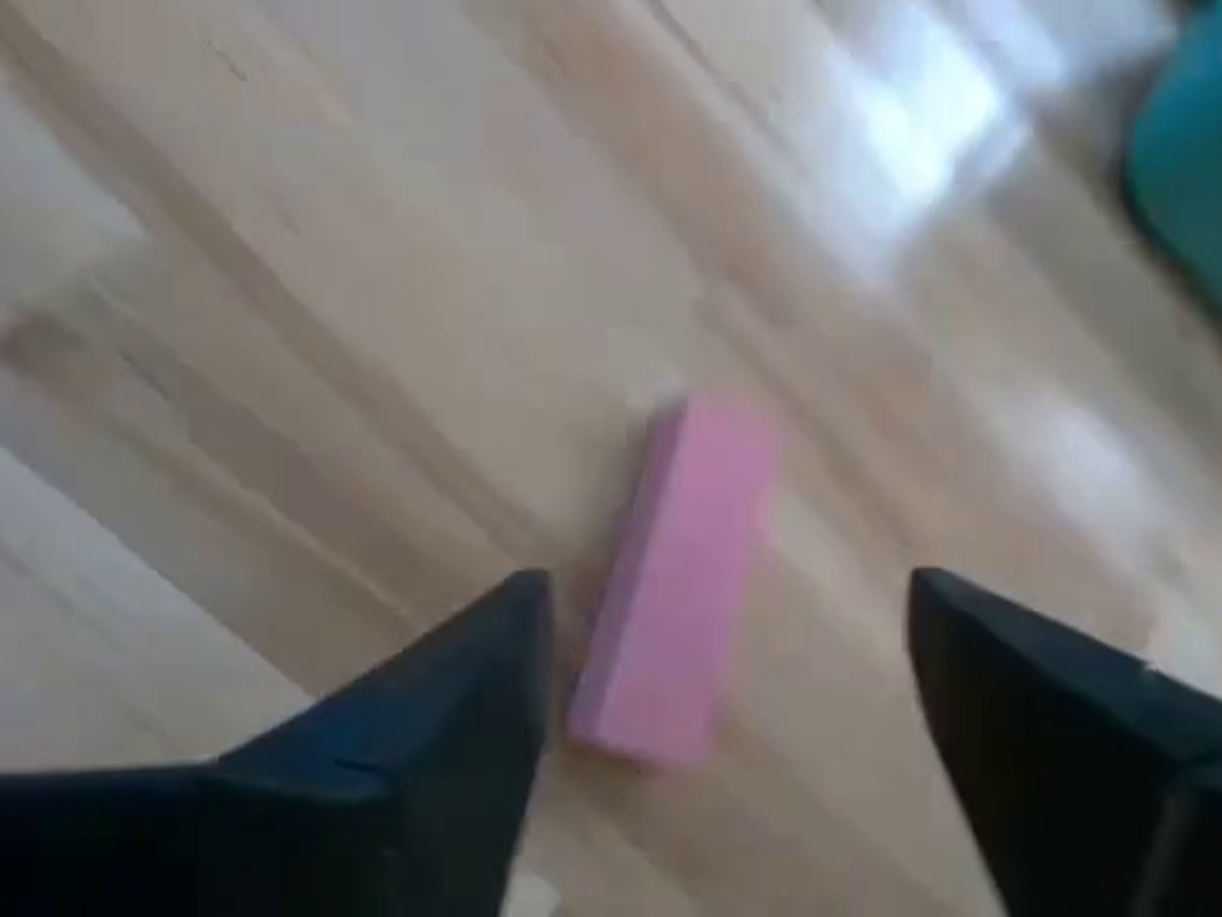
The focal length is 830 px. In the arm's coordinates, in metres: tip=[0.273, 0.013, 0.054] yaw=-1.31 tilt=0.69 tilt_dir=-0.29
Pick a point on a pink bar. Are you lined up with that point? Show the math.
Pink bar: at (650, 683)
Where the gripper would land if lowered vertically: (576, 616)
Error right in the picture: about 0.014 m
Error up in the picture: about -0.014 m
Picture right, in the arm's axes = (cos(yaw), sin(yaw)) = (cos(-1.31), sin(-1.31)) = (0.258, -0.966)
Picture up, in the arm's axes = (-sin(yaw), cos(yaw)) = (0.966, 0.258)
Move = error right * picture right + error up * picture up = 0.014 * (0.258, -0.966) + (-0.014) * (0.966, 0.258) = (-0.010, -0.017) m
New position = tip + move = (0.273, 0.013) + (-0.010, -0.017) = (0.263, -0.004) m
Length of the move = sqrt((-0.010)^2 + (-0.017)^2) = 0.01972 m
Lined up (within 0.02 m)? 0.01972 < 0.02, so yes
